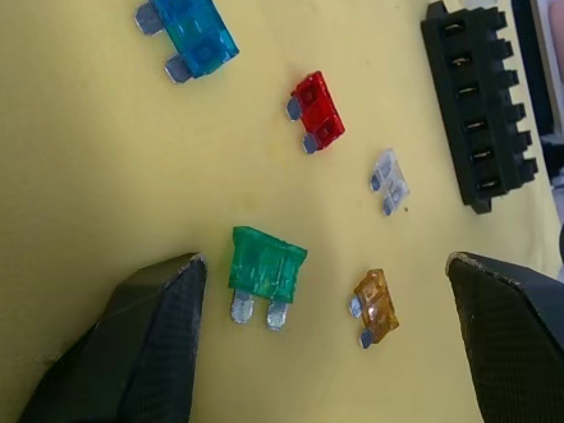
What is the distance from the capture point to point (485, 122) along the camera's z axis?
0.246m

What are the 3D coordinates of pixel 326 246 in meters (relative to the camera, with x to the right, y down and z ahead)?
(0.012, 0.009, 0.137)

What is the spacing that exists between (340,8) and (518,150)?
127 mm

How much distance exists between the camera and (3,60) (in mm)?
73

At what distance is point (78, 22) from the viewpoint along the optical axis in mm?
85

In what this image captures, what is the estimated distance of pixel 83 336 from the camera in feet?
0.237

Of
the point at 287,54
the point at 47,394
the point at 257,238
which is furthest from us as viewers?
the point at 287,54

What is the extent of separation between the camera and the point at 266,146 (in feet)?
0.401

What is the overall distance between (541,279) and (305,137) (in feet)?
0.249

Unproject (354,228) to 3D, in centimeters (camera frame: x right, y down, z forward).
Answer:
(2.2, 0.5, 15.2)

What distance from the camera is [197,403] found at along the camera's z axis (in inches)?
3.55

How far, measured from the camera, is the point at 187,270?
0.078 meters

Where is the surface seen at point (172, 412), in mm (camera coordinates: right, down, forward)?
(-15, 27, 68)

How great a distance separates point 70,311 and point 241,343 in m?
0.038

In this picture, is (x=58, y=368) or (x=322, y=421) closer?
(x=58, y=368)

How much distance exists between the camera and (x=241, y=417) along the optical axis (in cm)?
9.8

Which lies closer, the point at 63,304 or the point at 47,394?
the point at 47,394

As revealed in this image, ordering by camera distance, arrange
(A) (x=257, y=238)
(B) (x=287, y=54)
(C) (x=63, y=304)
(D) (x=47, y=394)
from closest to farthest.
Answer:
(D) (x=47, y=394) < (C) (x=63, y=304) < (A) (x=257, y=238) < (B) (x=287, y=54)

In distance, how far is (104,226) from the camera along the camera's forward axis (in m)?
0.083

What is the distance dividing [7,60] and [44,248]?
0.028 meters

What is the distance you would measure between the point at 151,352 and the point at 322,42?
0.122 metres

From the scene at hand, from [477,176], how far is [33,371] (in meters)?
0.226

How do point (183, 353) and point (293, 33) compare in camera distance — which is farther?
point (293, 33)
